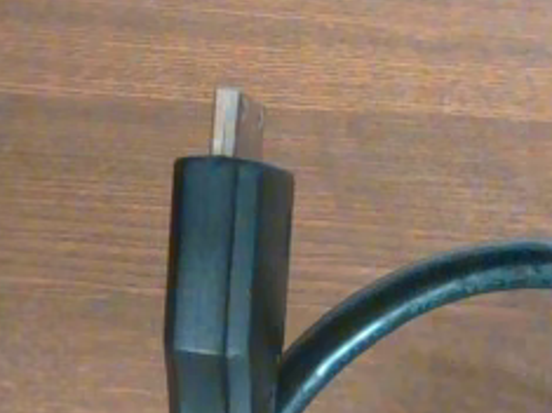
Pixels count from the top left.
<question>The spot at (271, 97) — depth?
[A] 282 millimetres
[B] 196 millimetres
[C] 405 millimetres
[D] 583 millimetres</question>
<answer>[C]</answer>
<question>Tell me how far it is between the spot at (487, 409) and the spot at (503, 90).
[A] 167 millimetres
[B] 96 millimetres</question>
<answer>[A]</answer>
<question>Tell me how far into the scene the spot at (322, 10) sits, measured from the camera.
[A] 135 millimetres
[B] 421 millimetres
[C] 238 millimetres</question>
<answer>[B]</answer>
<question>From where this photo was taken, how far away is the spot at (503, 90)?
[A] 416 millimetres
[B] 897 millimetres</question>
<answer>[A]</answer>
<question>Estimate the camera's range to the spot at (137, 17).
[A] 1538 millimetres
[B] 640 millimetres
[C] 413 millimetres
[D] 992 millimetres</question>
<answer>[C]</answer>
<question>Using depth, how far is the spot at (322, 10) from the spot at (299, 34)?</question>
<answer>19 millimetres</answer>
<question>Work out how far the spot at (299, 34) is from the camera's viewpoint.
[A] 57 millimetres
[B] 417 millimetres
[C] 215 millimetres
[D] 111 millimetres</question>
<answer>[B]</answer>
